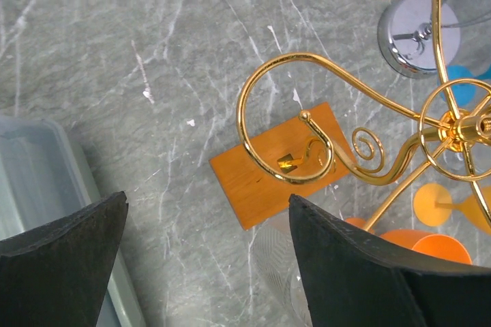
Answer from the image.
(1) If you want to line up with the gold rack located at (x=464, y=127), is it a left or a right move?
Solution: The side of the gripper that the gold rack located at (x=464, y=127) is on is the right.
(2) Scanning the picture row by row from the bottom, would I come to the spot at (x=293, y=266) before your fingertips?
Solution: Yes.
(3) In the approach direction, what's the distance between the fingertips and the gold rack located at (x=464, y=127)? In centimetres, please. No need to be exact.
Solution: The approach-axis offset between the TCP and the gold rack located at (x=464, y=127) is 3 cm.
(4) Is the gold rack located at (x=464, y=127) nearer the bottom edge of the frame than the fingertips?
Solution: No.
